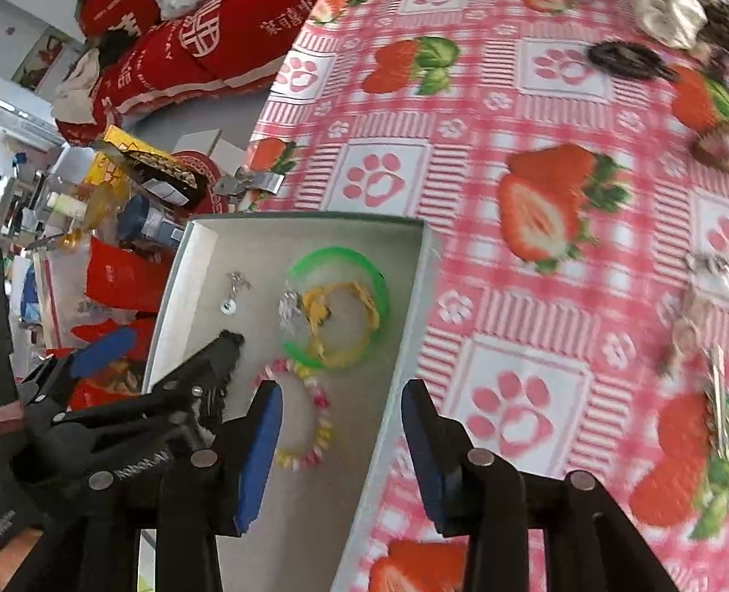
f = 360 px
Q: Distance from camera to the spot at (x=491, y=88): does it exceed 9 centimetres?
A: Yes.
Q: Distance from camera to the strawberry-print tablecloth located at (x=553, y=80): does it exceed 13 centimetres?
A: Yes.
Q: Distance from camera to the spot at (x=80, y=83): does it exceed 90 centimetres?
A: Yes.
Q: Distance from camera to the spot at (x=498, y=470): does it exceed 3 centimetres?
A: Yes.
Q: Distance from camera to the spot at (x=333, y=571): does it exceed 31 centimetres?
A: No.
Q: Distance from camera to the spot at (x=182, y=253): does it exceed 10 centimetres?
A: Yes.
